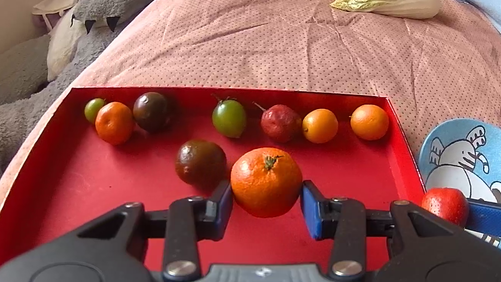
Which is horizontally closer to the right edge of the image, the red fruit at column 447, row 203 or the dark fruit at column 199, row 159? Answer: the red fruit
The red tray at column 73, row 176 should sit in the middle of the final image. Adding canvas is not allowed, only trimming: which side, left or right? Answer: right
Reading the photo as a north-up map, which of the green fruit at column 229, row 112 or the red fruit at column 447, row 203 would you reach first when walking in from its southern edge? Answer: the red fruit
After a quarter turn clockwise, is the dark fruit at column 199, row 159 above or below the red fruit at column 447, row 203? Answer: above
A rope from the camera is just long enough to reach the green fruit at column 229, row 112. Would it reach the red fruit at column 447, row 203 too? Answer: yes
